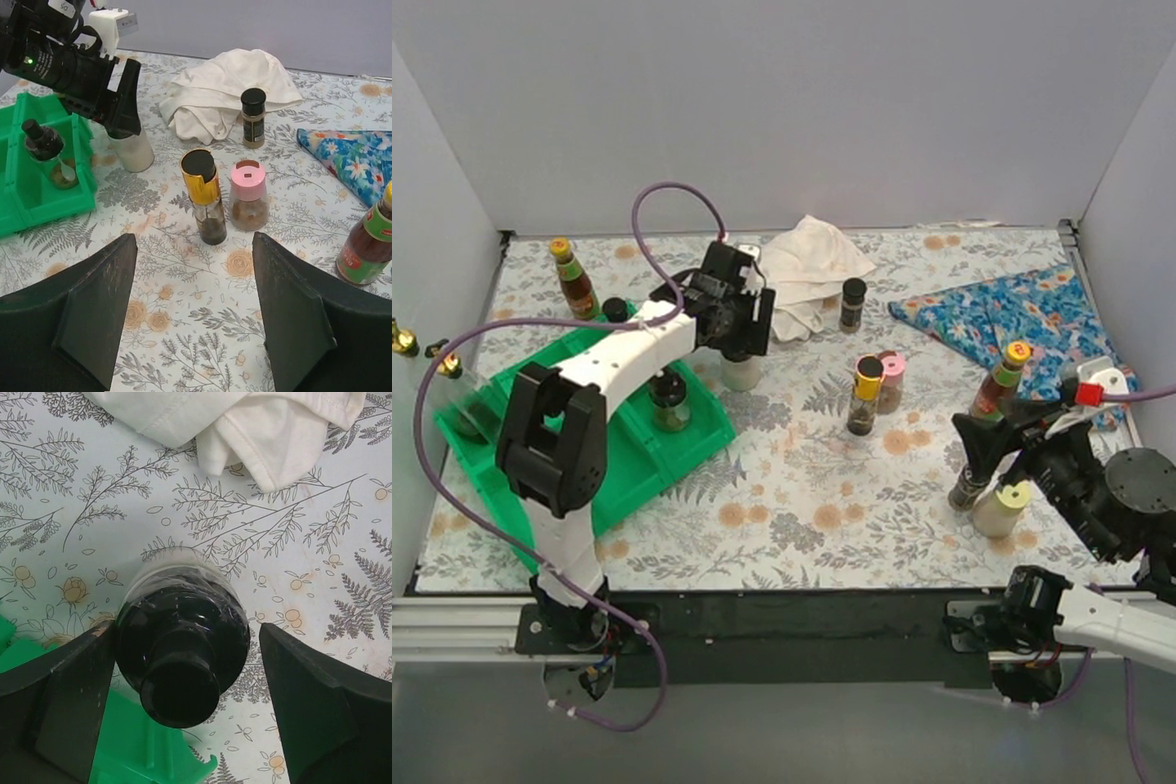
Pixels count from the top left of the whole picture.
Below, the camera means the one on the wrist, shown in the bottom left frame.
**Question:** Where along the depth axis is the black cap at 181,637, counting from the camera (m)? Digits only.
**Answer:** 0.109

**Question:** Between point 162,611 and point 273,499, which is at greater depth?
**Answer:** point 273,499

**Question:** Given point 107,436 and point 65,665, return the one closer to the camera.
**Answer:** point 65,665

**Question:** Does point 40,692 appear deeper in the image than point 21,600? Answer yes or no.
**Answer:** no

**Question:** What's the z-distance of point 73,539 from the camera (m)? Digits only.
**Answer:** 0.224

